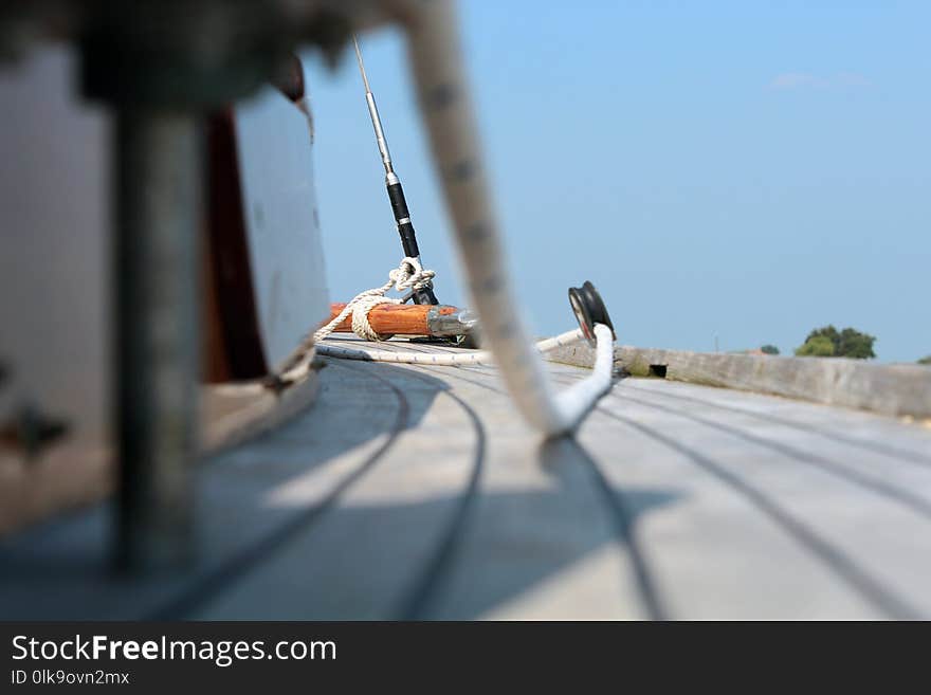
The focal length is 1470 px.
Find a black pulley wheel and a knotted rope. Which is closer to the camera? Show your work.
Black pulley wheel: at (589, 310), depth: about 213.4 cm
Knotted rope: at (377, 297), depth: about 282.3 cm
Compare the depths: 213.4 < 282.3
Closer: black pulley wheel
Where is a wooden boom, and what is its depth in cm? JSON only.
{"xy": [396, 318], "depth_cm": 276.8}
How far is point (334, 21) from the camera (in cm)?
114.6
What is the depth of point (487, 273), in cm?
125.2
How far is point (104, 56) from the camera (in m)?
1.144
